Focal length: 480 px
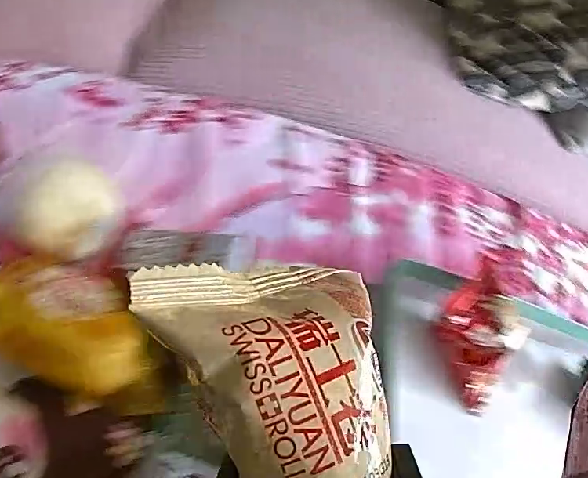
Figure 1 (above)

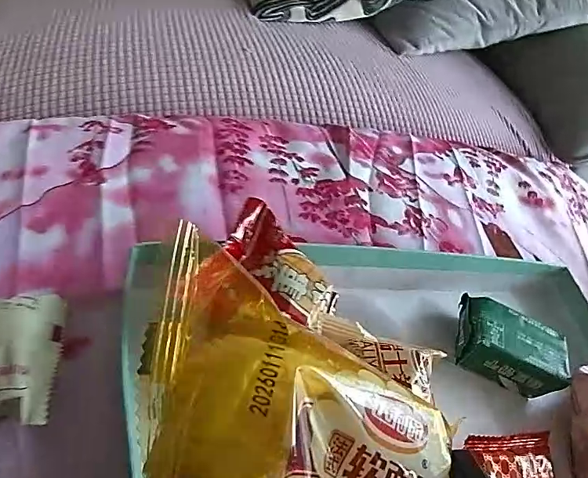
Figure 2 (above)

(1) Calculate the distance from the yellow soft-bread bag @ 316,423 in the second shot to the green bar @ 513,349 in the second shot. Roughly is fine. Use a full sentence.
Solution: The Euclidean distance from the yellow soft-bread bag @ 316,423 in the second shot to the green bar @ 513,349 in the second shot measures 0.19m.
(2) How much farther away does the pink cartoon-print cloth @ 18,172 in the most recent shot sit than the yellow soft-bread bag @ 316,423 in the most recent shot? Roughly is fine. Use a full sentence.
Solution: Behind the yellow soft-bread bag @ 316,423 in the most recent shot, at a greater camera distance, sits the pink cartoon-print cloth @ 18,172 in the most recent shot, by 0.17m.
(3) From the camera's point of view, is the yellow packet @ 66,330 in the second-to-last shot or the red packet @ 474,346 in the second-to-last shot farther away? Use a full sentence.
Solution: Given the red packet @ 474,346 in the second-to-last shot and the yellow packet @ 66,330 in the second-to-last shot, the farther one from the lens is the red packet.
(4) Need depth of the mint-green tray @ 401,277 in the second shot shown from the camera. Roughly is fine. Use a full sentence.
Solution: The mint-green tray @ 401,277 in the second shot shown is at a depth of 0.27m.
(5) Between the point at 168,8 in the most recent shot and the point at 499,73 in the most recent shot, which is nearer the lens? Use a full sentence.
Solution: Measured from the camera, the closer of the point at 499,73 in the most recent shot and the point at 168,8 in the most recent shot is the point at 168,8 in the most recent shot.
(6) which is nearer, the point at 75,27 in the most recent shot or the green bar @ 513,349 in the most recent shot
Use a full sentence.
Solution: Of the point at 75,27 in the most recent shot and the green bar @ 513,349 in the most recent shot, nearest the camera position is the green bar @ 513,349 in the most recent shot.
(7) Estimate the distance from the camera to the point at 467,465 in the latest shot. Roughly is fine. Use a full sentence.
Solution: From where the picture was taken, the point at 467,465 in the latest shot is about 0.09m away.
